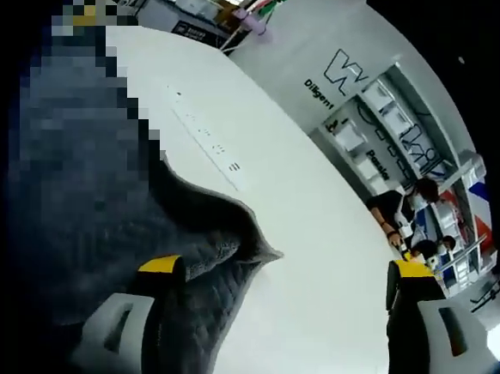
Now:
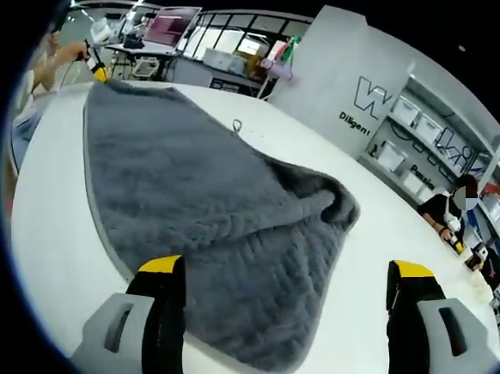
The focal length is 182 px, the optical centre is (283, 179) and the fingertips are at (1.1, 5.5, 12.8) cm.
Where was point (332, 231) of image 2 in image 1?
[224, 286]
